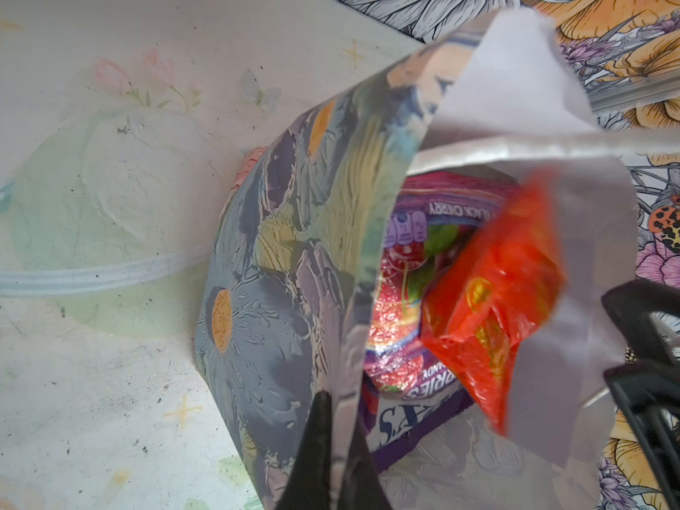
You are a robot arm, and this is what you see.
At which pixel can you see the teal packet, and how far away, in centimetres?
I can't tell, because I don't see any teal packet.
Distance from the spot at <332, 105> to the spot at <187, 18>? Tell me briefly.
The distance separating the spot at <187, 18> and the spot at <332, 105> is roughly 25.5 centimetres.
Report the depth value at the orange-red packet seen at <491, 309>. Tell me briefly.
The distance from the camera to the orange-red packet seen at <491, 309> is 14.6 centimetres.
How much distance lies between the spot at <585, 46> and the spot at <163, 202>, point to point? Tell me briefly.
The spot at <163, 202> lies at a distance from the spot at <585, 46> of about 68.1 centimetres.
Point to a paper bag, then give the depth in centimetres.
<272, 273>, 13.5 centimetres
